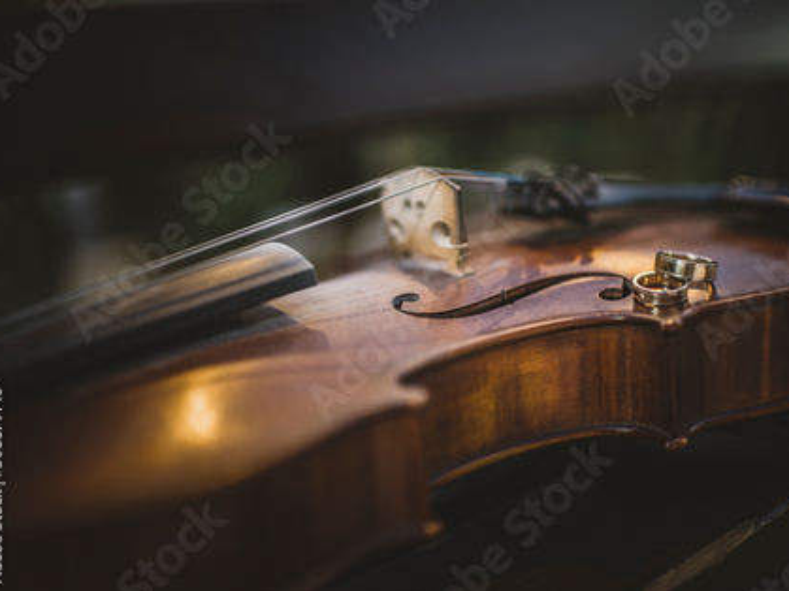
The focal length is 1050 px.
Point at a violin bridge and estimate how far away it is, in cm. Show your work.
Position in the image: (426, 221)
Edges: (402, 172), (454, 275)
Size in the image = √((454 - 402)² + (275 - 172)²) = 115 px
Real size ≈ 3.9 cm
Depth = focal length × real size / size in the image = 1050 × 3.9 / 115 = 35.6 cm
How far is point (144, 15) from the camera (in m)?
0.387
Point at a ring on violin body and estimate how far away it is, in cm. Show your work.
Position in the image: (686, 266)
Edges: (654, 260), (718, 271)
Size in the image = √((718 - 654)² + (271 - 260)²) = 65 px
Real size ≈ 2.0 cm
Depth = focal length × real size / size in the image = 1050 × 2.0 / 65 = 32.3 cm
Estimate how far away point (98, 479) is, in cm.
24.1
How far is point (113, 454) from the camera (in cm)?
24.8
